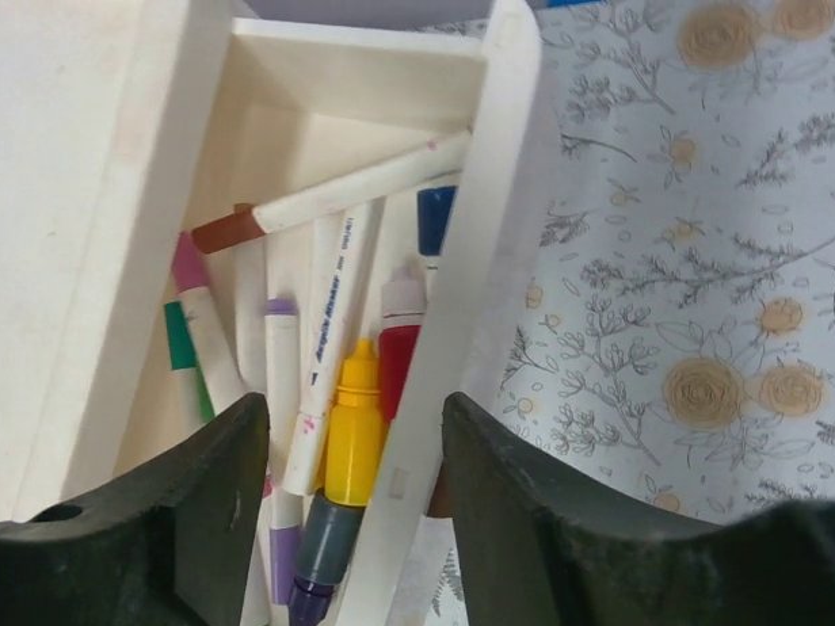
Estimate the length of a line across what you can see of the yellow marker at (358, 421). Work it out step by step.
True span ≈ 6.0 cm
Opposite edges: (346, 504), (370, 340)
Span in the image = √((370 − 346)² + (504 − 340)²) = 166 px
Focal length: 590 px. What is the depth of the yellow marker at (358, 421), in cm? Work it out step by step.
Distance = focal length × true span / span in the image = 590 × 6.0 / 166 = 21.3 cm
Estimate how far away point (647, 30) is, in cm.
34.4
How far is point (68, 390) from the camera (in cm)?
17.8
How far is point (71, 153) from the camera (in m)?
0.194
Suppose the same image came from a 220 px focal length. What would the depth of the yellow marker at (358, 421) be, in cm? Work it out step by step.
Distance = focal length × true span / span in the image = 220 × 6.0 / 166 = 8.0 cm
